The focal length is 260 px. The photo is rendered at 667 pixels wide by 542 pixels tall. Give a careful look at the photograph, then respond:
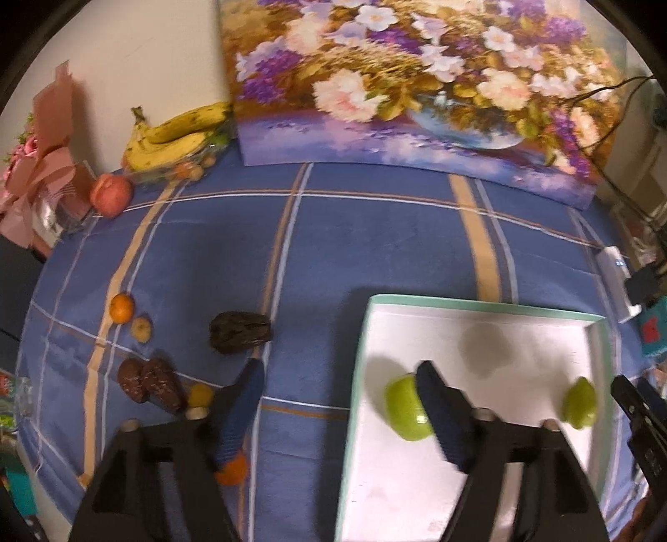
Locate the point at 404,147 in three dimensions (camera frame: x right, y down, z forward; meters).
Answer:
(0.088, -0.192, 0.290)

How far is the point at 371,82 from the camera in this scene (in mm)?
225

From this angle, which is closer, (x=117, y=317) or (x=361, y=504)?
(x=361, y=504)

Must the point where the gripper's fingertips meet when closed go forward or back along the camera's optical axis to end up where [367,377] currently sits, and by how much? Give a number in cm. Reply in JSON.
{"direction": "forward", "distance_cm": 6.8}

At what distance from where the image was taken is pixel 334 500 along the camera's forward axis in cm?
15.5

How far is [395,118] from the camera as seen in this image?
25.9 centimetres

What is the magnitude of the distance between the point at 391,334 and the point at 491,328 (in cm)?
10.0

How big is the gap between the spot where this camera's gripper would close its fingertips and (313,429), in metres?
0.093

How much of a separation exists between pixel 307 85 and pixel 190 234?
23.5cm

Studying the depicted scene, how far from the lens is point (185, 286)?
0.242 meters

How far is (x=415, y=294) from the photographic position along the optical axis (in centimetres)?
22.6

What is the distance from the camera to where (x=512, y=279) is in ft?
0.740

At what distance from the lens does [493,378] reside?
0.189m

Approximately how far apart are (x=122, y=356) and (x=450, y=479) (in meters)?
0.352

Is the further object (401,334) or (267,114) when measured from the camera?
(267,114)

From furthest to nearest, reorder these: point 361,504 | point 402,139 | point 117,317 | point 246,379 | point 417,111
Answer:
point 402,139
point 417,111
point 117,317
point 361,504
point 246,379

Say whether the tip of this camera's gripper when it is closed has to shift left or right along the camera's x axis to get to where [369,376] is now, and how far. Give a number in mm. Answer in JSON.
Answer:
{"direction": "right", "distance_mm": 26}

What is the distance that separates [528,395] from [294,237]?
0.939 ft

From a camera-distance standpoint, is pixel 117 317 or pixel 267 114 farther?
pixel 267 114

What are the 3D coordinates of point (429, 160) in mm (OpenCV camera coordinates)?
(125, -181, 297)

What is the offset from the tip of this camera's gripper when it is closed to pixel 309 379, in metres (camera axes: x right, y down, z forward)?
(-0.023, 0.036, 0.071)

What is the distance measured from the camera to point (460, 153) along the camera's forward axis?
279 millimetres

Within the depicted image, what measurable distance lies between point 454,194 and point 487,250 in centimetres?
9.1

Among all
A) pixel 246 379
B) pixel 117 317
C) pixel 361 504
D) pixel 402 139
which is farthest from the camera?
pixel 402 139

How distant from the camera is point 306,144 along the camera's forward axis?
30.0cm

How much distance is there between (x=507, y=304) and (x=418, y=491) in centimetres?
17.5

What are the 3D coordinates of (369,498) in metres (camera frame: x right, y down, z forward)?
(0.026, 0.163, 0.153)
